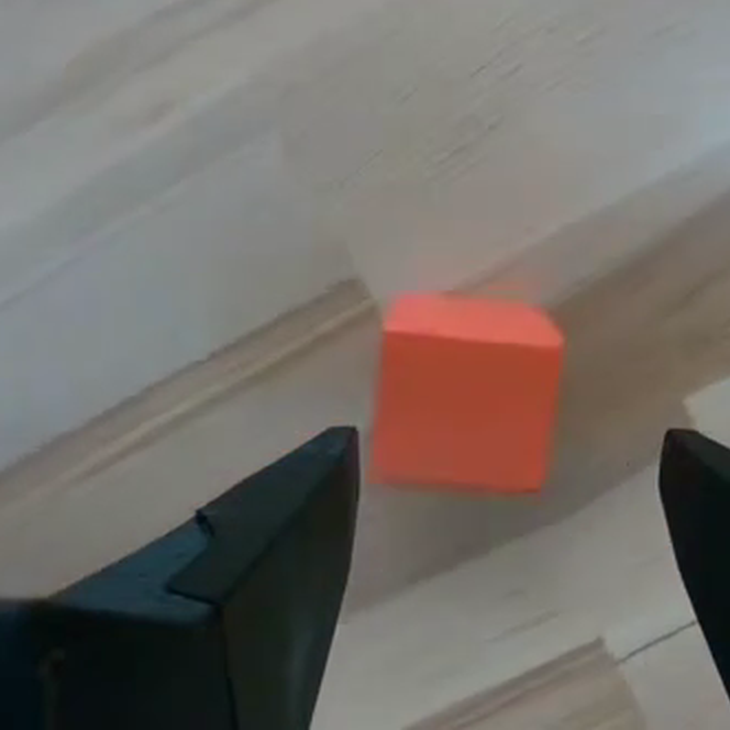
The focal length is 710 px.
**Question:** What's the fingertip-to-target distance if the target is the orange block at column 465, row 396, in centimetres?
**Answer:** 1.5 cm

